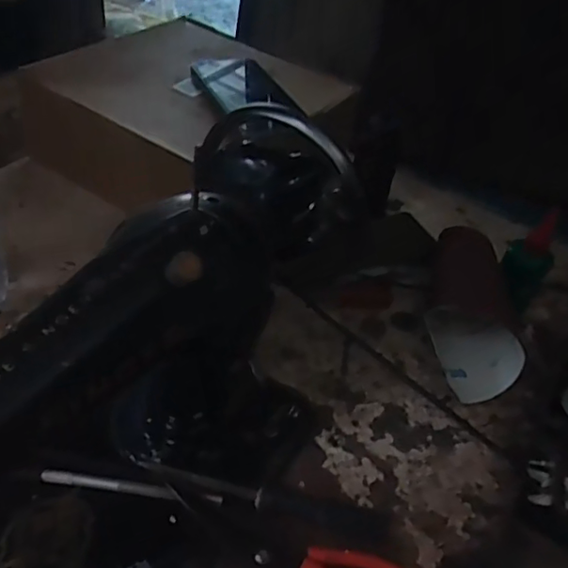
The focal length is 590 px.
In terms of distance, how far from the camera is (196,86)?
61.8 centimetres

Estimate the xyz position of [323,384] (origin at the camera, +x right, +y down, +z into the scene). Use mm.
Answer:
(32, 82, 479)

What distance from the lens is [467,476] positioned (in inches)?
17.25

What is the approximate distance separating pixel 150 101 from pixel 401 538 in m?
0.457

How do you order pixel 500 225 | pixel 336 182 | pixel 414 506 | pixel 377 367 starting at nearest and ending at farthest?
1. pixel 336 182
2. pixel 414 506
3. pixel 377 367
4. pixel 500 225

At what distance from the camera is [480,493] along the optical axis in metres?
0.429

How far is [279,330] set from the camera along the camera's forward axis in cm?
49.9

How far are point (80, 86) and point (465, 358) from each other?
0.450 m

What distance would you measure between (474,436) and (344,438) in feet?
0.347

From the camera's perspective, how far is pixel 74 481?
38.7 centimetres

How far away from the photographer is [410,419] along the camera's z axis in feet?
1.534

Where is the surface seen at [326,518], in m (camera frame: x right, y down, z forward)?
(0.028, 0.155, 0.388)

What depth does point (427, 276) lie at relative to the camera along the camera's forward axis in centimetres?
54.1

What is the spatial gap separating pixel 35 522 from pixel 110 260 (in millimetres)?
194

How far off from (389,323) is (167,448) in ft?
0.791

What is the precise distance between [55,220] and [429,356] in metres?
0.379

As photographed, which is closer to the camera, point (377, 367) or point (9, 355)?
point (9, 355)

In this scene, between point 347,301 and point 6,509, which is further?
point 347,301

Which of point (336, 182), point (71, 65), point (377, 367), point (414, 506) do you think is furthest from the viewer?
point (71, 65)

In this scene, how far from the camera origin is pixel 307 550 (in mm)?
369

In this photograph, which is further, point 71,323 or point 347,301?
point 347,301

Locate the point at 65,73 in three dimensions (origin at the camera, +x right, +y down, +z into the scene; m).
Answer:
(-0.221, -0.213, 0.593)

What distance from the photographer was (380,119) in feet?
1.902
